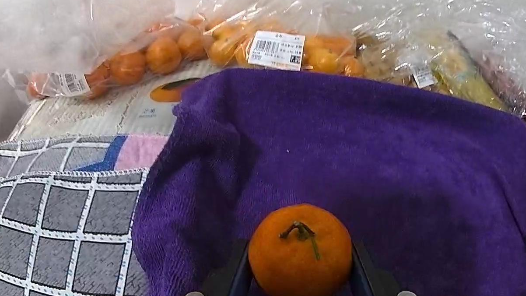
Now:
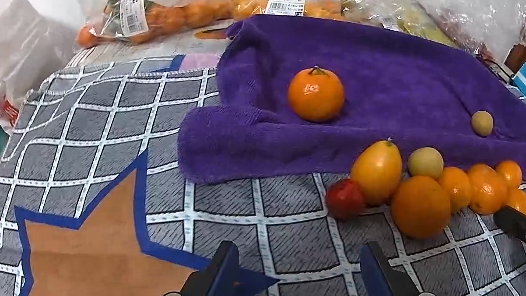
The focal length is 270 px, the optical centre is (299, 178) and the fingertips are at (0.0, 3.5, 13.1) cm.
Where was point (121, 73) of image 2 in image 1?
[49, 167]
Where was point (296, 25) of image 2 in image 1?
[285, 86]
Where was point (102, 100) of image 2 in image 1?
[24, 215]
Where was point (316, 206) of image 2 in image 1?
out of view
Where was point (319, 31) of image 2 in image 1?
[320, 96]
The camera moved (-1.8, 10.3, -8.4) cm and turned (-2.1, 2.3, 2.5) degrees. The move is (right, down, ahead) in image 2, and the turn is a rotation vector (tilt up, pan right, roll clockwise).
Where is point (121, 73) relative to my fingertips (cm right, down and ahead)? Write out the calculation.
Same point in image 1: (49, 167)
Lens distortion: too large to triangulate
Estimated depth ≈ 21.9 cm
Right of the camera ≈ -18.4 cm
Down from the camera ≈ -10.9 cm
From the fingertips = (right, down, depth) − fingertips = (-18.4, -10.9, 21.9) − (0.0, 3.5, 13.1) = (-18.4, -14.4, 8.8) cm
Between the fingers? no
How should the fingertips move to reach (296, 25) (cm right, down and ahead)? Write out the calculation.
Same point in image 1: (285, 86)
Lens distortion: too large to triangulate
Estimated depth ≈ 28.0 cm
Right of the camera ≈ -0.3 cm
Down from the camera ≈ -18.1 cm
From the fingertips = (right, down, depth) − fingertips = (-0.3, -18.1, 28.0) − (0.0, 3.5, 13.1) = (-0.3, -21.6, 14.9) cm
Between the fingers? no
